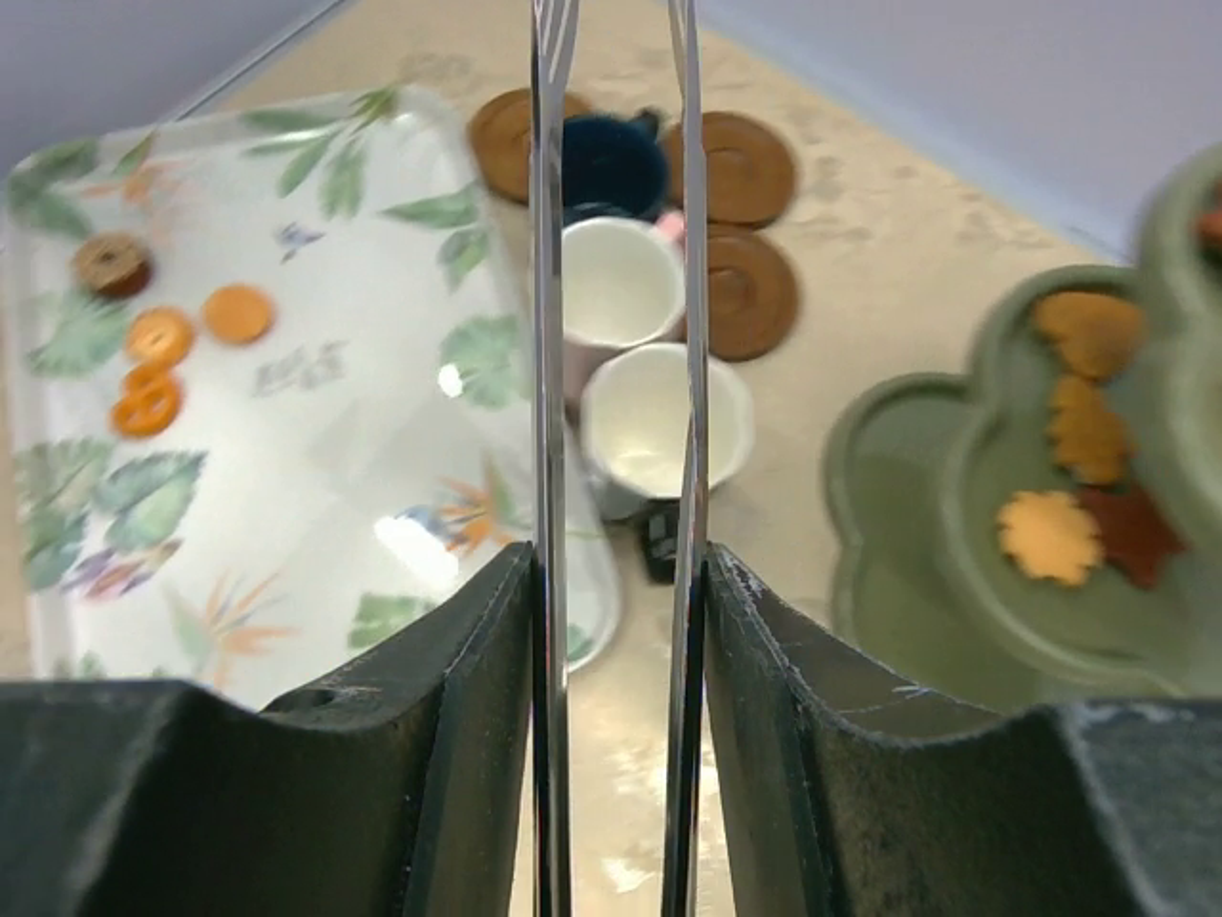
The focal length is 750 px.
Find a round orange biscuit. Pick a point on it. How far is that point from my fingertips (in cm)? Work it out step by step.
Where the fingertips would meet: pixel (619, 560), depth ≈ 14.9 cm
Round orange biscuit: pixel (239, 314), depth ≈ 48.0 cm
Ahead = object depth - fingertip depth = 48.0 - 14.9 = 33.1 cm
Right of the fingertips ≈ -24.8 cm
Down from the fingertips ≈ -11.8 cm
Total distance = sqrt(ahead^2 + right^2 + down^2) = sqrt(33.1^2 + (-24.8)^2 + (-11.8)^2) = 43.0 cm
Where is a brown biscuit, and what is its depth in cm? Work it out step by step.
Position in the image: (111, 266)
Edge pixels: (71, 265), (151, 265)
Apparent size = 151 - 71 = 80 px
Actual size ≈ 5.0 cm
Distance = focal length * actual size / apparent size = 750 * 5.0 / 80 = 46.9 cm
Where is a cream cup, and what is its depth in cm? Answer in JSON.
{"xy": [634, 402], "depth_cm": 38.8}
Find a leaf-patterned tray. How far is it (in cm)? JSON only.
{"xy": [337, 476], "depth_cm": 45.3}
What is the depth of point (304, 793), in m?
0.047
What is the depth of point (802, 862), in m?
0.066
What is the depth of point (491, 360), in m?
0.492
